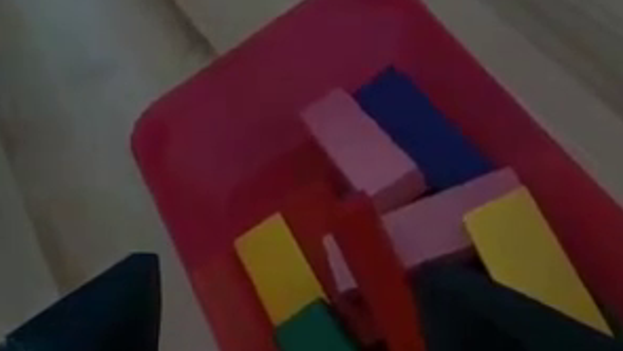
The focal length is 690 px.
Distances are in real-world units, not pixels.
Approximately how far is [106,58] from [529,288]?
0.285m

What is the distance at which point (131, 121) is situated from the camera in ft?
1.237

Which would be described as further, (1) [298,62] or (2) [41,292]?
(2) [41,292]

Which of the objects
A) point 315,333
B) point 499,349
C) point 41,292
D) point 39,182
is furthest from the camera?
point 39,182

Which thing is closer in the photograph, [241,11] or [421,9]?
[421,9]

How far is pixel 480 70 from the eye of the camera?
0.243 metres

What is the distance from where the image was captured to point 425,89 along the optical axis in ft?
0.997

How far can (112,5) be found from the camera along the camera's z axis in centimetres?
42.9

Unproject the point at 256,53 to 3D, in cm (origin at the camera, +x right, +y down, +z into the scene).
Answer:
(-2.4, -5.1, 28.6)

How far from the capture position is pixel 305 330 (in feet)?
0.841

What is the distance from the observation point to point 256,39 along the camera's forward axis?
0.926 feet

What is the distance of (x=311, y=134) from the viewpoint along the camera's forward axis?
1.002ft

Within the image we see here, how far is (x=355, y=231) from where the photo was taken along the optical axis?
233mm

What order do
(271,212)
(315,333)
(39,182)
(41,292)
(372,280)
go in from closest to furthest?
1. (372,280)
2. (315,333)
3. (271,212)
4. (41,292)
5. (39,182)

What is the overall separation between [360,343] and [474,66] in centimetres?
10.7

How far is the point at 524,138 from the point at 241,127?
0.402 feet

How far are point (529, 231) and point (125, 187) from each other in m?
0.209

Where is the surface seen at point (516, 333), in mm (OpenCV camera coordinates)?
(23, 18, 82)

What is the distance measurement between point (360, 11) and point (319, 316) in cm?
12.6

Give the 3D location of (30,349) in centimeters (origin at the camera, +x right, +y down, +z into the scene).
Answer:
(-3.0, 1.8, 7.0)

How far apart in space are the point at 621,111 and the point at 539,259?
94 millimetres

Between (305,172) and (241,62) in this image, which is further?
(305,172)

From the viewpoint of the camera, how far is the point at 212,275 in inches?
10.16
